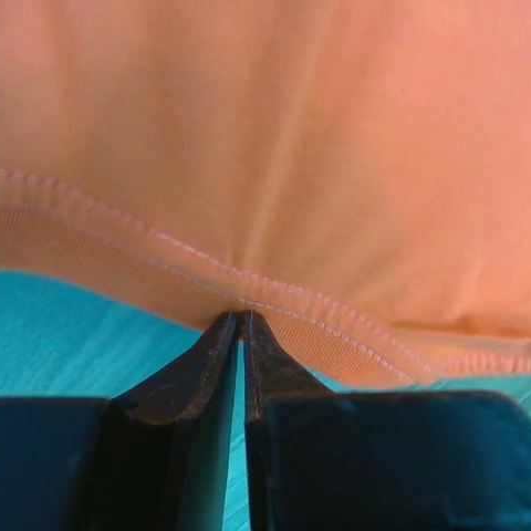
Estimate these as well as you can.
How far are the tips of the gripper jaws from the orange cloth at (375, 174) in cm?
The separation between the fingertips and the orange cloth measures 6.5 centimeters.
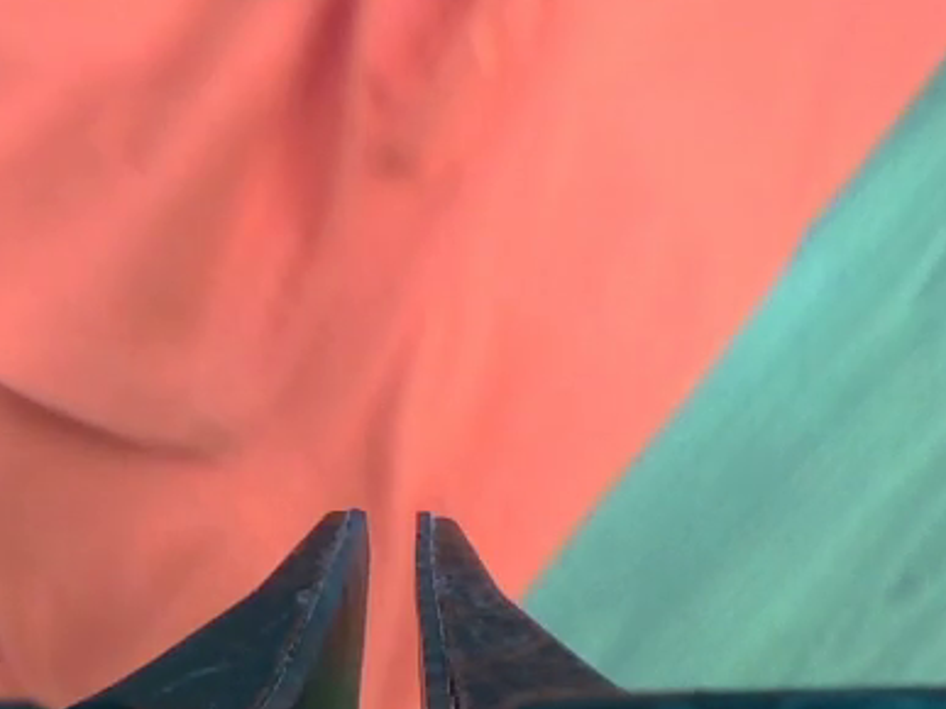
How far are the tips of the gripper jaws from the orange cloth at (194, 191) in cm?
The separation between the fingertips and the orange cloth measures 8.4 centimeters.
